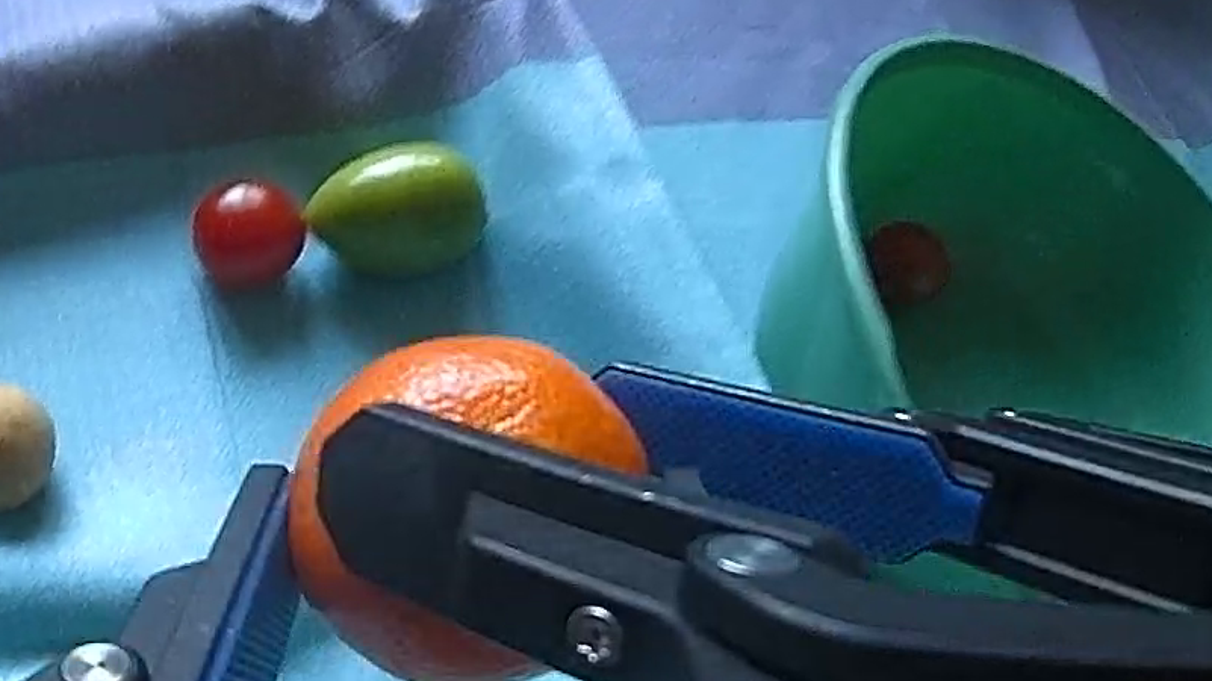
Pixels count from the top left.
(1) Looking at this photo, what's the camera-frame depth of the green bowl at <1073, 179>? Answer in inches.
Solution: 11 in
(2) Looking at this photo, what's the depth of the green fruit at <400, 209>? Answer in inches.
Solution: 9 in
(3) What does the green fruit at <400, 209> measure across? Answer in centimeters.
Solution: 4 cm
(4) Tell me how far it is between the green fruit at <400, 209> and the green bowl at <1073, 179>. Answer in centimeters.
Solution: 23 cm
